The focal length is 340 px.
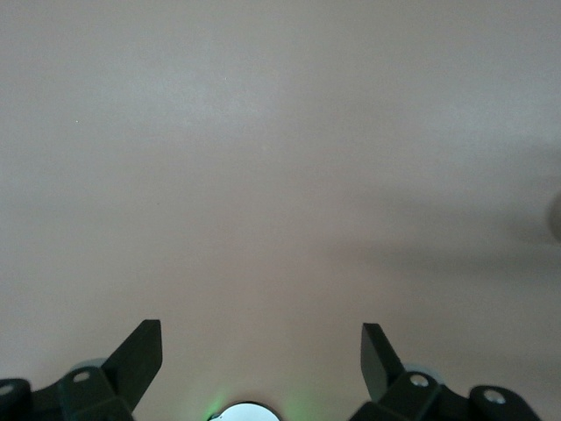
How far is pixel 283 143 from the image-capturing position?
23.41 inches

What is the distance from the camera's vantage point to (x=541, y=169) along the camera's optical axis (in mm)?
575

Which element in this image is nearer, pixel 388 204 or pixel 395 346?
pixel 388 204

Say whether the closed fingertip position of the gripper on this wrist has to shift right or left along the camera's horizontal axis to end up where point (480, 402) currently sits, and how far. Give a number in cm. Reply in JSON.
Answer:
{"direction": "right", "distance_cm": 6.6}

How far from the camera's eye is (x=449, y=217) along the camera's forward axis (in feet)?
1.968

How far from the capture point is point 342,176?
23.58 inches

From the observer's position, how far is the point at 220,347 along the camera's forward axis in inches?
26.70

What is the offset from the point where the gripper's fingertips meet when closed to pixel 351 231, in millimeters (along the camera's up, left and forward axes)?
(30, -135, 452)

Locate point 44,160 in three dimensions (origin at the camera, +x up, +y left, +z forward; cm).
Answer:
(9.9, 44.6, 62.8)

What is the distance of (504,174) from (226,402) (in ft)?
2.261

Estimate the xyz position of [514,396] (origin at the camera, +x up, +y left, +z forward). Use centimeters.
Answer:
(-5.3, -6.8, 9.9)

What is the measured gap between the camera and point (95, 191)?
63.3 centimetres

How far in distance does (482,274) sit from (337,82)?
429mm

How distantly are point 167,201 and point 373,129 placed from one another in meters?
0.391

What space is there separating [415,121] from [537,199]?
255 millimetres

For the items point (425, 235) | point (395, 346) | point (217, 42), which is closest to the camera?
point (217, 42)

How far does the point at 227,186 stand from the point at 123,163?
0.197 meters

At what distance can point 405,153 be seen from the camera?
58.4 centimetres

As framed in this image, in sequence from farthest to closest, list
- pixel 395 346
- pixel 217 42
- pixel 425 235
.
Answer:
pixel 395 346, pixel 425 235, pixel 217 42

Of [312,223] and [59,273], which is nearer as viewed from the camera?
[312,223]

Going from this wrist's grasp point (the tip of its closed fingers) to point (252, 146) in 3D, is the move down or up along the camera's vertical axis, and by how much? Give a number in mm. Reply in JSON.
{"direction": "up", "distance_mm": 182}

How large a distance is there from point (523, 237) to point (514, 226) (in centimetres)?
2.7

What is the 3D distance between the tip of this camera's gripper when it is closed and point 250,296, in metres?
0.501

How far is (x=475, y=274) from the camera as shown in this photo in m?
0.615

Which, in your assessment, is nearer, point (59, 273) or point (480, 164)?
point (480, 164)

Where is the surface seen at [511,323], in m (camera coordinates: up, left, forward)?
(-0.203, -0.425, 0.627)

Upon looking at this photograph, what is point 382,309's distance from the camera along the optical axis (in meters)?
0.640
